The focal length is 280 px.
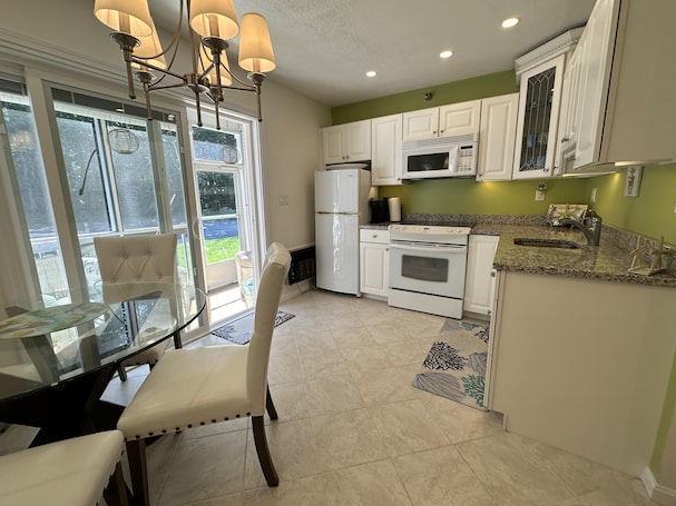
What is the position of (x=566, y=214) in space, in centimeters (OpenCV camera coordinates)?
(205, -35, 259)

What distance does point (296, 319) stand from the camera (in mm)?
2954

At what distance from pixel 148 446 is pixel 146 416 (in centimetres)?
65

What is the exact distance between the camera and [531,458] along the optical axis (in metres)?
1.41

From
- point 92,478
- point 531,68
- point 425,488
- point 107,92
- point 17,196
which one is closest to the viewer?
point 92,478

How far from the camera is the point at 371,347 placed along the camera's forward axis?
241 cm

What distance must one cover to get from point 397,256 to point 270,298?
2.19 m

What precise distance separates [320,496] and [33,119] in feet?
8.16

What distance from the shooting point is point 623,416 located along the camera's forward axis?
1310mm

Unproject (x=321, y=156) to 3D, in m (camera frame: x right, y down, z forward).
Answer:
(-0.23, -1.31, 3.79)

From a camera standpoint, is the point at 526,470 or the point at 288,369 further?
the point at 288,369

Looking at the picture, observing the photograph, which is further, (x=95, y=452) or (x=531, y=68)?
(x=531, y=68)

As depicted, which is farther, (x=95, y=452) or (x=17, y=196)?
(x=17, y=196)

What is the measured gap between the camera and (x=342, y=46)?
7.55 ft

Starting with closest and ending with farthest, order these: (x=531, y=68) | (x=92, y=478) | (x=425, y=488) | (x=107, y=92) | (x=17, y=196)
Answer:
(x=92, y=478), (x=425, y=488), (x=17, y=196), (x=107, y=92), (x=531, y=68)

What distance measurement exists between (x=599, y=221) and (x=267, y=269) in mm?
2115

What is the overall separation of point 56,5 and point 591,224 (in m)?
3.52

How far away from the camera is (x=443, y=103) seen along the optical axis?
10.4 feet

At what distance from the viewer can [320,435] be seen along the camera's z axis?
5.05ft

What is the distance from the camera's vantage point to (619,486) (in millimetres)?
1270

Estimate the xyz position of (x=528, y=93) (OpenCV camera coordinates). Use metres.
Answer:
(1.69, -1.42, 2.53)

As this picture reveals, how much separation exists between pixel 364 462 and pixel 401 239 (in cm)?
209

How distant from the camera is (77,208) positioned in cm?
182
